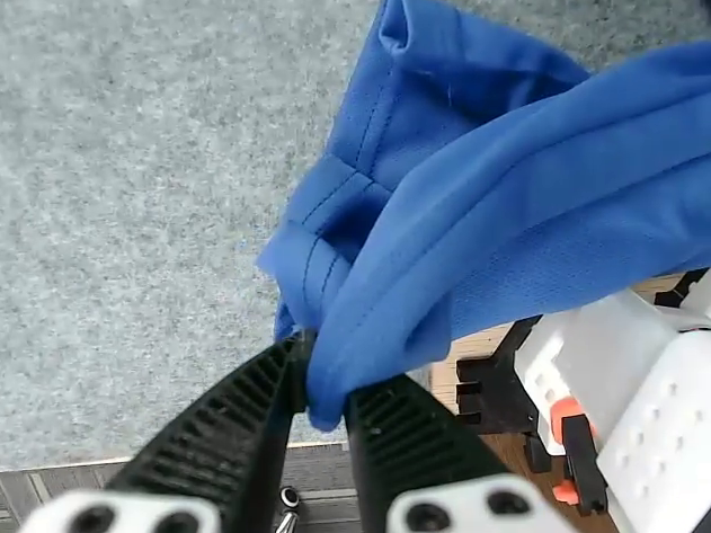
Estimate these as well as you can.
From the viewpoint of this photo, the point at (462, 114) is 170 millimetres away.
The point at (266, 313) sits 218 millimetres from the camera.
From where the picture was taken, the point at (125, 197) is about 198 millimetres away.
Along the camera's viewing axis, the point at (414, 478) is 86 millimetres out.
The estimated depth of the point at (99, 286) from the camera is 214 millimetres.
